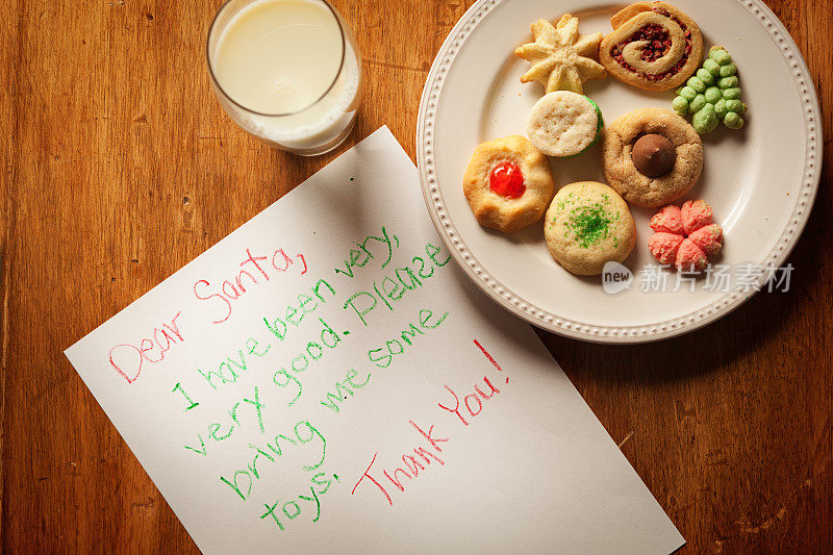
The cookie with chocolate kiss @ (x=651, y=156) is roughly 0.056m across.
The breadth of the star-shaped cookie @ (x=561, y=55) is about 0.047m.
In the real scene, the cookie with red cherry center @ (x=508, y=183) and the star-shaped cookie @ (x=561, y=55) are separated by 0.075m, point to point.
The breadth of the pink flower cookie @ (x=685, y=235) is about 0.041m.
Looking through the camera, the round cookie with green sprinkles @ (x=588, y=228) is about 0.374m away.
